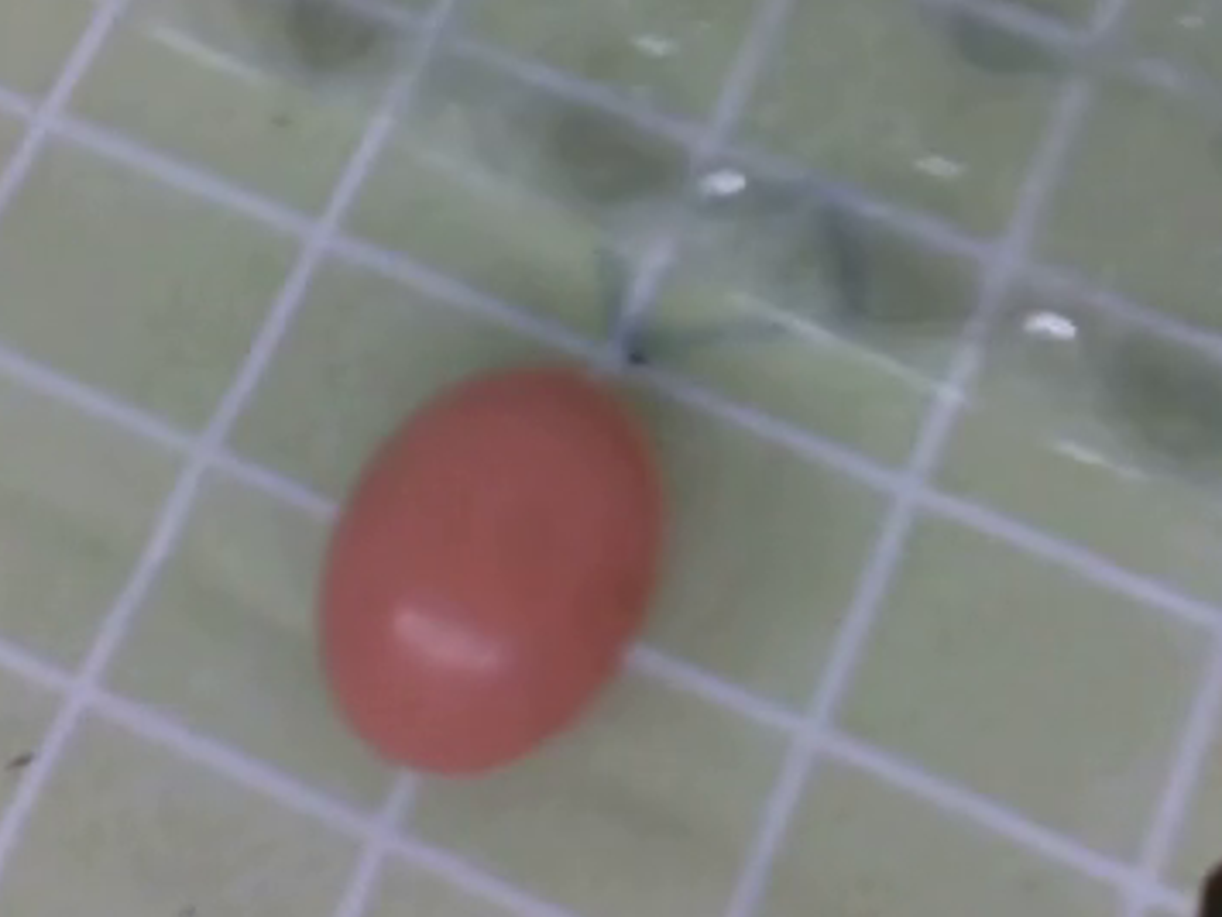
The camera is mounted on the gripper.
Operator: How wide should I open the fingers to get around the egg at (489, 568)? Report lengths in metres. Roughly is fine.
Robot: Roughly 0.04 m.
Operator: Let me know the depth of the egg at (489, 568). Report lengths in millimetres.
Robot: It's 261 mm away.
